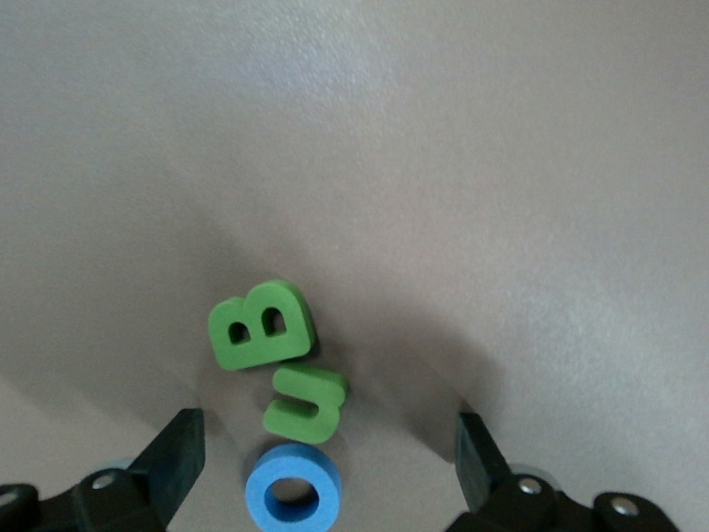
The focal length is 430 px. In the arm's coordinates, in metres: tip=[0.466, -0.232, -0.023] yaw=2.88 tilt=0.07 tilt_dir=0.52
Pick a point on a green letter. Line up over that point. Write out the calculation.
Green letter: pixel (245, 337)
Going straight down, the gripper lands at: (331, 433)
Offset right in the picture: about -0.024 m
Offset up in the picture: about 0.044 m
Picture right, in the arm's axes = (cos(yaw), sin(yaw)) = (cos(2.88), sin(2.88)) = (-0.966, 0.259)
Picture up, in the arm's axes = (-sin(yaw), cos(yaw)) = (-0.259, -0.966)
Move = offset right * picture right + offset up * picture up = -0.024 * (-0.966, 0.259) + 0.044 * (-0.259, -0.966) = (0.012, -0.049) m
New position = tip + move = (0.466, -0.232) + (0.012, -0.049) = (0.478, -0.281) m
Distance to move = sqrt(0.012^2 + (-0.049)^2) = 0.050 m
Lined up before the move (within 0.02 m)? 0.050 >= 0.02, so no
